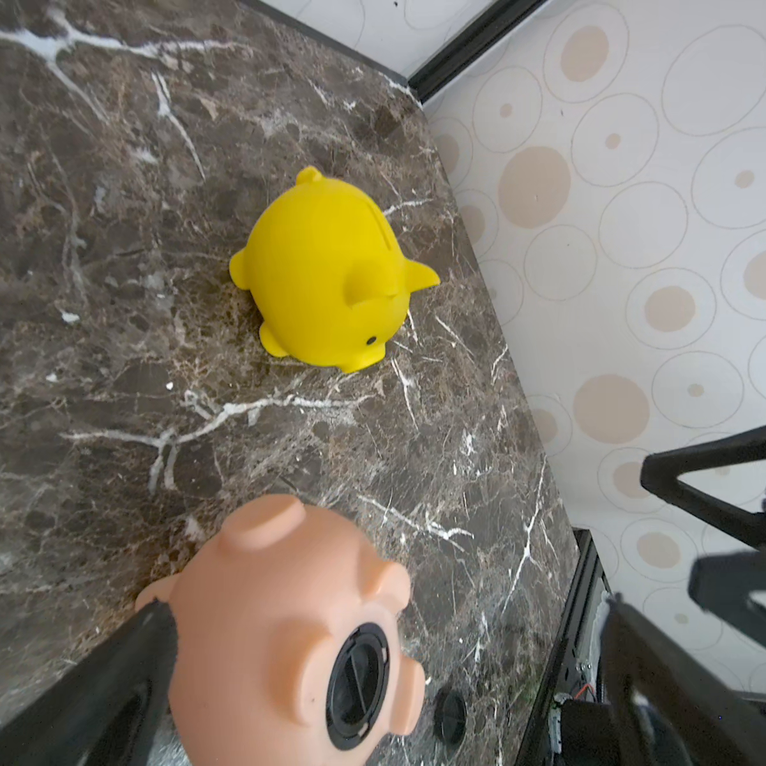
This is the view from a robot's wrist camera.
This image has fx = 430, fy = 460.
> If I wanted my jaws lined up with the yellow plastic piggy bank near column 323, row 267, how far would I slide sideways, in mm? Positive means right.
-37
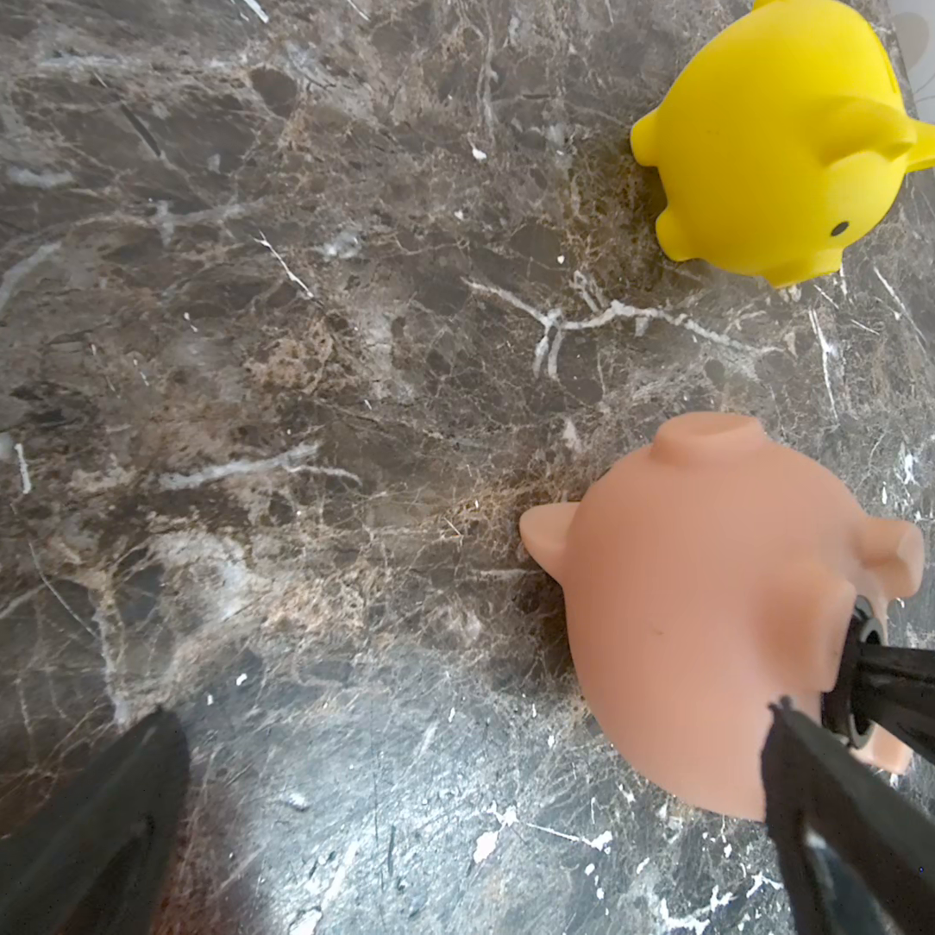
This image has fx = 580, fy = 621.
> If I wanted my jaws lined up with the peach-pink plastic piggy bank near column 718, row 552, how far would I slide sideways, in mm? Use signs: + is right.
+70
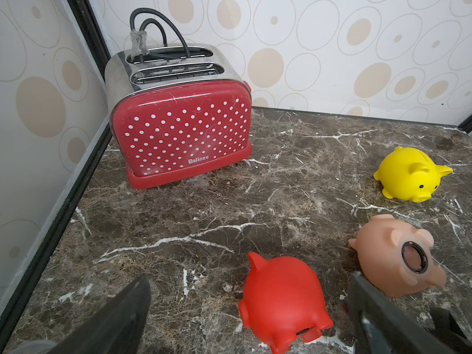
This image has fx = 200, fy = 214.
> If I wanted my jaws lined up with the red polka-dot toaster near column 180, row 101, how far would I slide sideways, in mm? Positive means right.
-105
